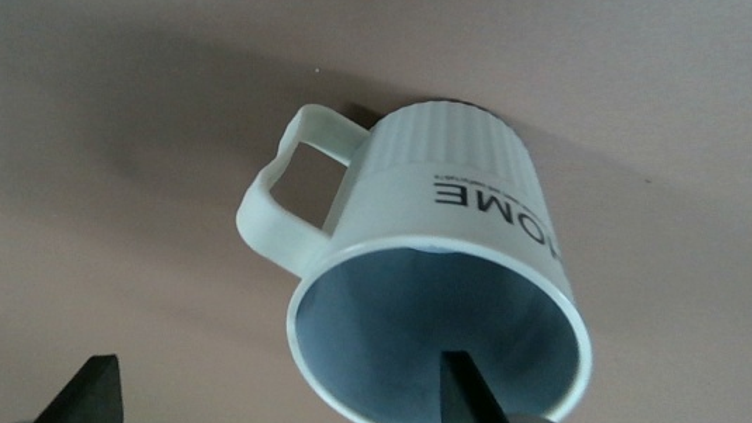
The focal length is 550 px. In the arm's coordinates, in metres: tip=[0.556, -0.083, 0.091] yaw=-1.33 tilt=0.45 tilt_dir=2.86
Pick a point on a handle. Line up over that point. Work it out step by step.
Handle: at (288, 241)
Where the gripper would land: (340, 198)
Error right in the picture: about 0.001 m
Error up in the picture: about 0.037 m (as if seen from straight overhead; perspective puts the point's pixel below the landing spot)
Picture right, in the arm's axes = (cos(yaw), sin(yaw)) = (cos(-1.33), sin(-1.33)) = (0.238, -0.971)
Picture up, in the arm's axes = (-sin(yaw), cos(yaw)) = (0.971, 0.238)
Move = error right * picture right + error up * picture up = 0.001 * (0.238, -0.971) + 0.037 * (0.971, 0.238) = (0.036, 0.008) m
Goal = tip + move = (0.556, -0.083) + (0.036, 0.008) = (0.592, -0.075) m
Distance to move = sqrt(0.036^2 + 0.008^2) = 0.037 m
Already lined up (within 0.02 m)? 0.037 >= 0.02, so no
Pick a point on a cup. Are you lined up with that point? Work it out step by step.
Cup: at (437, 208)
Where the gripper would land: (340, 198)
Error right in the picture: about 0.041 m
Error up in the picture: about 0.053 m
Picture right, in the arm's axes = (cos(yaw), sin(yaw)) = (cos(-1.33), sin(-1.33)) = (0.238, -0.971)
Picture up, in the arm's axes = (-sin(yaw), cos(yaw)) = (0.971, 0.238)
Move = error right * picture right + error up * picture up = 0.041 * (0.238, -0.971) + 0.053 * (0.971, 0.238) = (0.061, -0.027) m
Goal = tip + move = (0.556, -0.083) + (0.061, -0.027) = (0.617, -0.110) m
Distance to move = sqrt(0.061^2 + (-0.027)^2) = 0.067 m
Lined up (within 0.02 m)? 0.067 >= 0.02, so no
